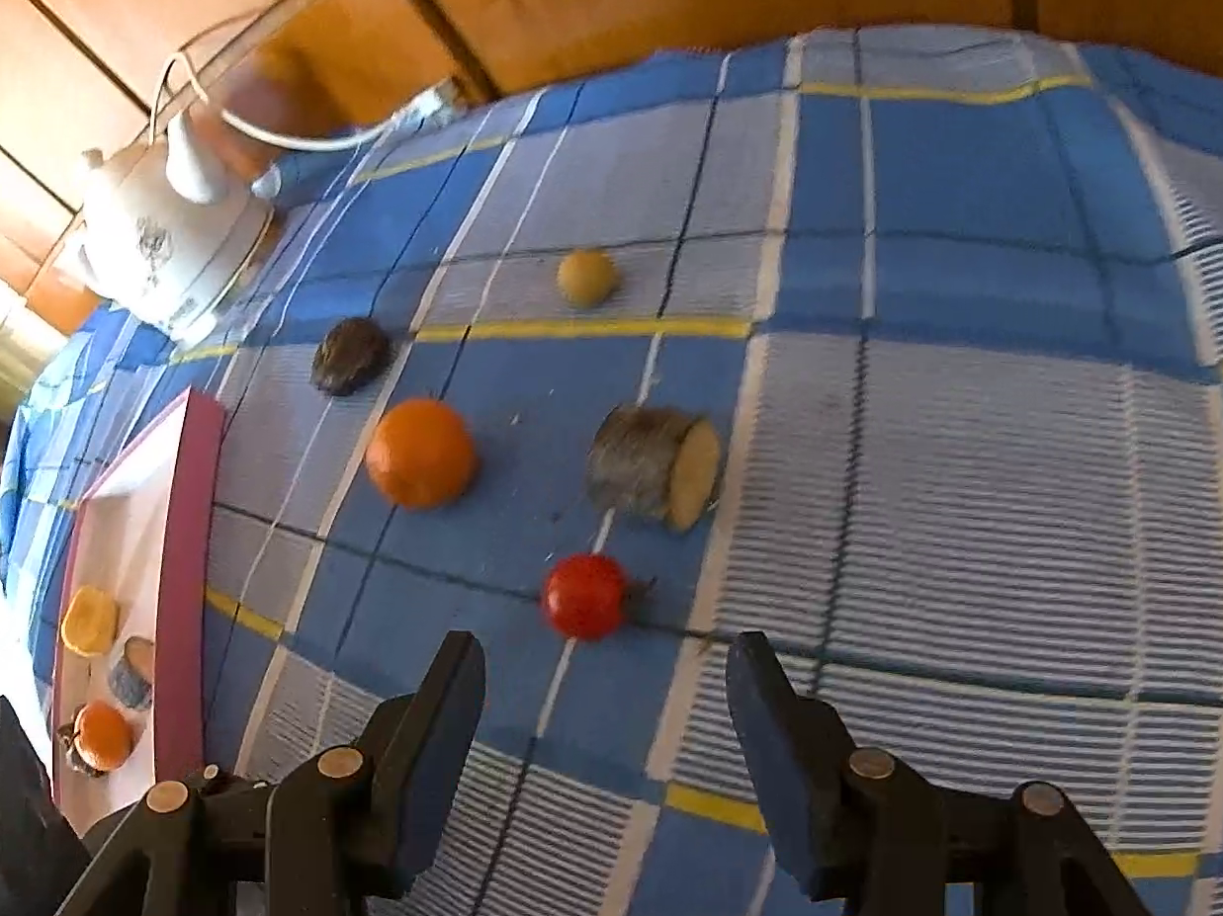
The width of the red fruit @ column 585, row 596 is 2.7 cm.
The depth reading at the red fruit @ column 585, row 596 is 16.9 cm.
